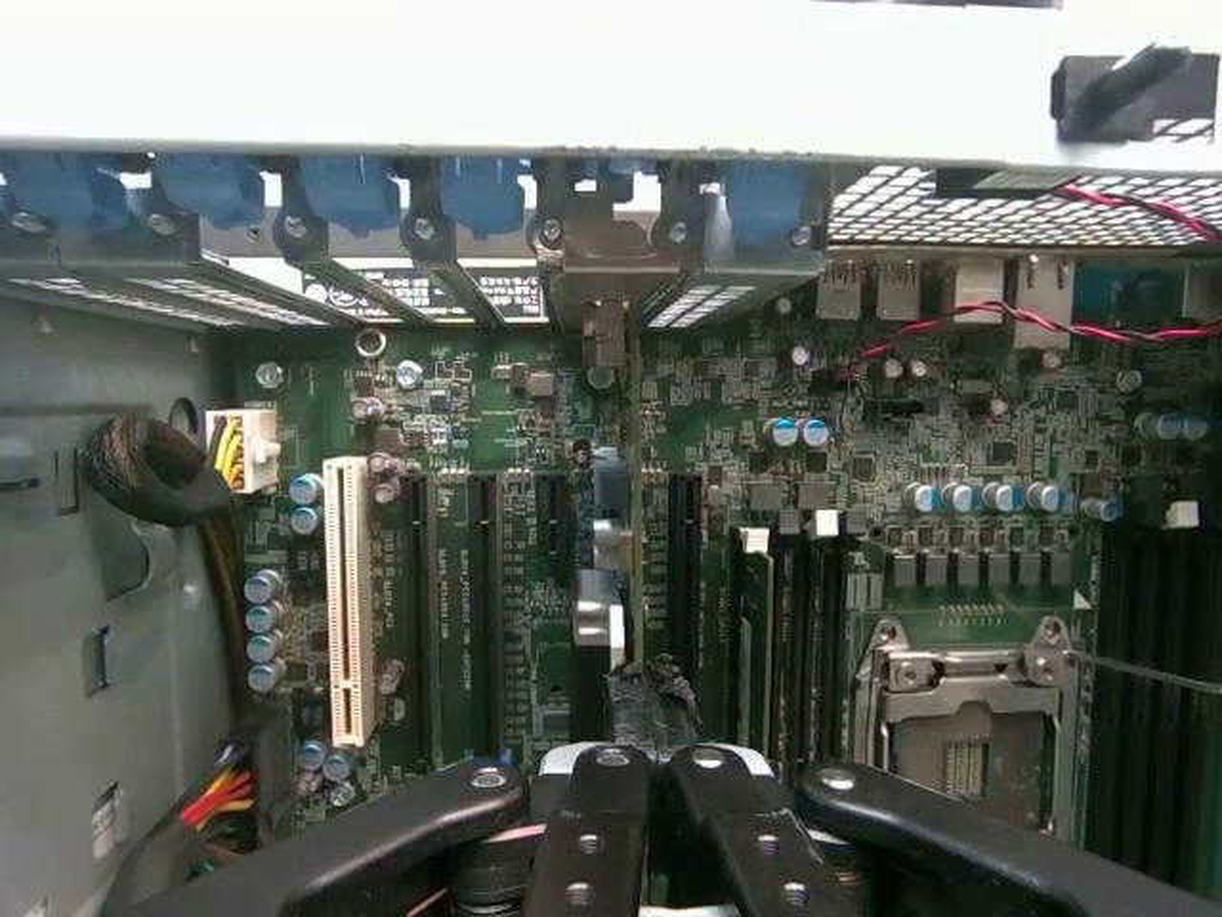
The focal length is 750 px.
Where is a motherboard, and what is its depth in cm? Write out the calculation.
Position in the image: (854, 539)
Opposite edges: (246, 534), (1102, 553)
Apparent size = sqrt((1102 - 246)**2 + (553 - 534)**2) = 856 px
Real size ~ 27.4 cm
Distance = focal length * real size / apparent size = 750 * 27.4 / 856 = 24.0 cm
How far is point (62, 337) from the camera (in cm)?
15.9
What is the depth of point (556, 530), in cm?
22.9
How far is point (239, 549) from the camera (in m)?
0.227
